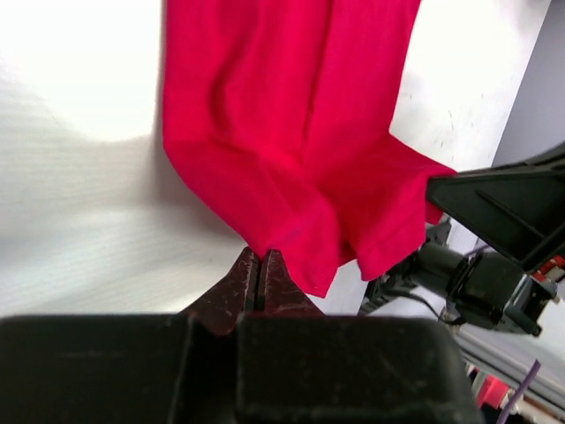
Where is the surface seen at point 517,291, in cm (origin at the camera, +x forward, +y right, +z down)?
(36.7, 25.9, 8.2)

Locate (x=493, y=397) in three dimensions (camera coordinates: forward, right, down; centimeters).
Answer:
(143.7, 91.1, 76.5)

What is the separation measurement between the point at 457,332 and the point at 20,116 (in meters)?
0.819

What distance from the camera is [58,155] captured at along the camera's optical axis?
0.151 m

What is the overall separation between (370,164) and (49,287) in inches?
8.56

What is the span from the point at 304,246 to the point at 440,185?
10.9 cm

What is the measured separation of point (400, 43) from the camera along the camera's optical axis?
0.915 feet

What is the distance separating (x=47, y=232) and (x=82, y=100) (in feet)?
0.207

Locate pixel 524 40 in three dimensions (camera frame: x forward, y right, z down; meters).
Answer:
(0.493, 0.358, -0.252)

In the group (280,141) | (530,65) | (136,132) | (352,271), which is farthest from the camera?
(530,65)

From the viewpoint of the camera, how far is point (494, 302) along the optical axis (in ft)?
1.211

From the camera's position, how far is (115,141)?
0.166 m

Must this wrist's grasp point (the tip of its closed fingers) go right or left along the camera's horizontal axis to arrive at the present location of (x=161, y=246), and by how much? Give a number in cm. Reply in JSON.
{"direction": "left", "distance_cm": 6.2}

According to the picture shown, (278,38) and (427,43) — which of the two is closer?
(278,38)

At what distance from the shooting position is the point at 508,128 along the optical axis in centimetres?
59.4

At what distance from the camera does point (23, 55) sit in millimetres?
131

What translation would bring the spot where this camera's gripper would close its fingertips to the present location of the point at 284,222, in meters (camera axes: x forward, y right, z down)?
(0.011, 0.009, -0.014)

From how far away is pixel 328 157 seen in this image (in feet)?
0.848

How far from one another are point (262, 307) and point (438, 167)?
207mm

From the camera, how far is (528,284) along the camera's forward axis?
370 mm

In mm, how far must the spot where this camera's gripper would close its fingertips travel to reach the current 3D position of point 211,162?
60

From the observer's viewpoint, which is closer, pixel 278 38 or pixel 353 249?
pixel 278 38

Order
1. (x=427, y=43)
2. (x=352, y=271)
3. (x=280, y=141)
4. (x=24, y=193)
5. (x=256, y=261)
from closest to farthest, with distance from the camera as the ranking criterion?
1. (x=256, y=261)
2. (x=24, y=193)
3. (x=280, y=141)
4. (x=427, y=43)
5. (x=352, y=271)

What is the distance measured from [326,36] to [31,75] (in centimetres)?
16.5

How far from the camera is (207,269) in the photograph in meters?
0.238

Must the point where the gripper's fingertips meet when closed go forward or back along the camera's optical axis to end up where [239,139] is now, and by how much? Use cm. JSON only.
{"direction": "forward", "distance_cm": 4.4}
